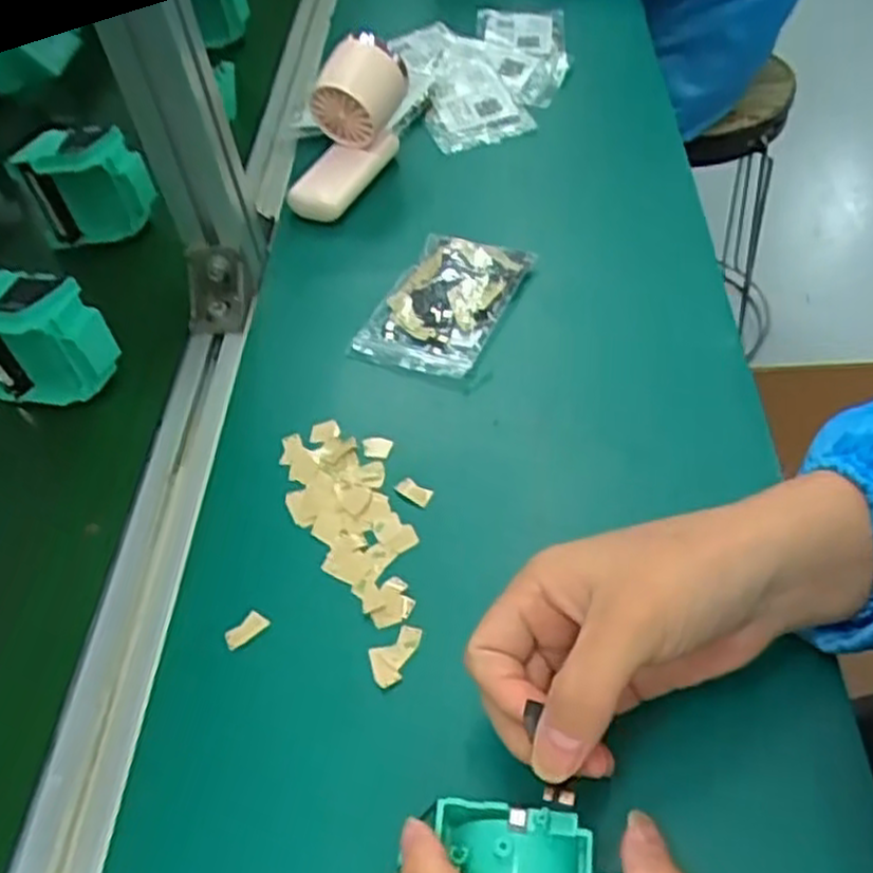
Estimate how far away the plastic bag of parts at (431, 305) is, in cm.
51.7
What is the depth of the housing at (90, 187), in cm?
58.5
